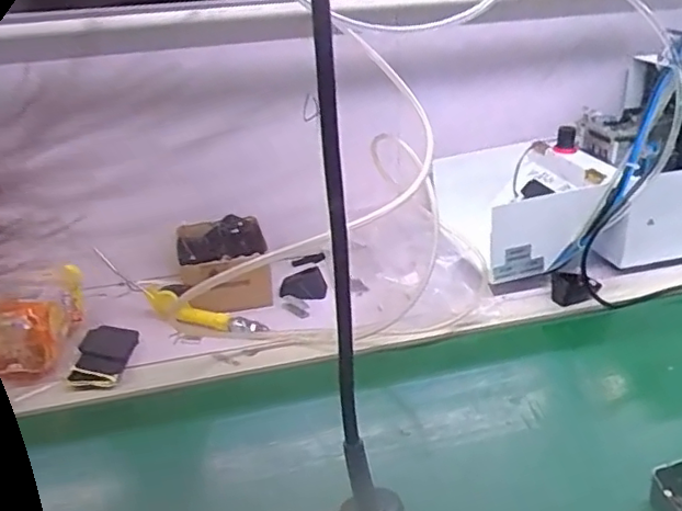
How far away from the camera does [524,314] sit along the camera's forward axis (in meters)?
0.887

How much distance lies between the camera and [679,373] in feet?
2.549

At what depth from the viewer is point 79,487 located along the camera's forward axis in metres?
0.722

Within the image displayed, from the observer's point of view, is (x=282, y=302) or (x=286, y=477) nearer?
(x=286, y=477)

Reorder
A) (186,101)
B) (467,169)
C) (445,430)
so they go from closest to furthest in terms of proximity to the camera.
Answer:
1. (445,430)
2. (186,101)
3. (467,169)

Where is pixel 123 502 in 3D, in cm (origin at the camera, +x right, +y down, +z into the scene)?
(-24.8, 28.1, 73.2)

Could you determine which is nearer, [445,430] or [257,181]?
[445,430]

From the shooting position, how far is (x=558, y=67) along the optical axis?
1047 millimetres

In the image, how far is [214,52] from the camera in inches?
35.01

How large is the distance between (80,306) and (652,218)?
0.819m

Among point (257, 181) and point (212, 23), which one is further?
point (257, 181)

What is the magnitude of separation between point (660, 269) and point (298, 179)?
1.868 ft

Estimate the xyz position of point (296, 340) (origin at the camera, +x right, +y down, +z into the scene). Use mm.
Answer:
(-57, 109, 828)

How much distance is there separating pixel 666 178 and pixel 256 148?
600 mm

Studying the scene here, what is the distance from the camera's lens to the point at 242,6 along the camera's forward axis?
845 millimetres

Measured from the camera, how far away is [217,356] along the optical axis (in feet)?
2.681

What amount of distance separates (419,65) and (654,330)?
1.720 ft

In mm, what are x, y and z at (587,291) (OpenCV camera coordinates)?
(343, 50, 898)

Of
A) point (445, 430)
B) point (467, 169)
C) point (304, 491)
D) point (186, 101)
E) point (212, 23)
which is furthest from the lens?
point (467, 169)

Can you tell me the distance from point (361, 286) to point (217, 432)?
33.8 cm

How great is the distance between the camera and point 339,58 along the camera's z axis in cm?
91.8

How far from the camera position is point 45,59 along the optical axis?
875 mm

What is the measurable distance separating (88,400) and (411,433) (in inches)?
14.88
